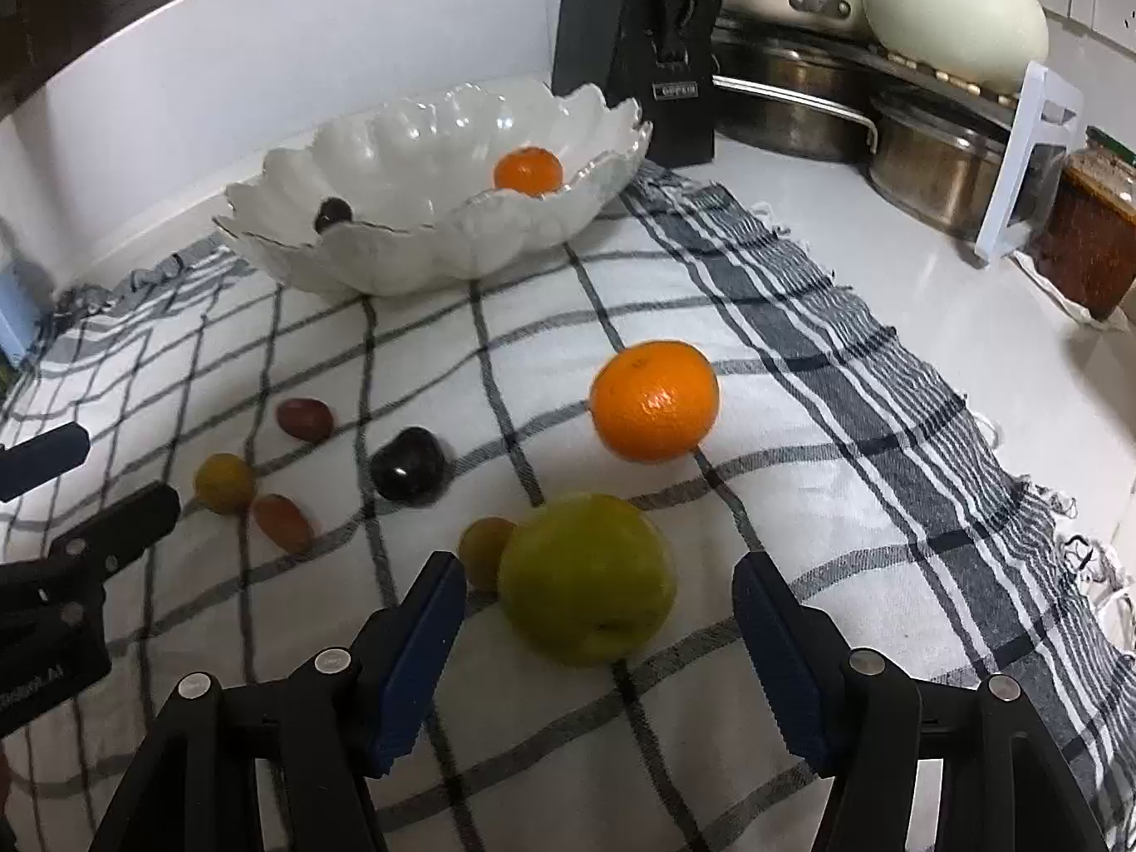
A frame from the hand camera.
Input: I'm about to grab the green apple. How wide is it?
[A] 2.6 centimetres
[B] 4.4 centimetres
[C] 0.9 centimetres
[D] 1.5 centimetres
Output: B
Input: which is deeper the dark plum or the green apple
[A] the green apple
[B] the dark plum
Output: B
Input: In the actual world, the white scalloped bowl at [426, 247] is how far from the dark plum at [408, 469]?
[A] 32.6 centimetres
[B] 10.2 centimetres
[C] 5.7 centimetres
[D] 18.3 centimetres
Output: B
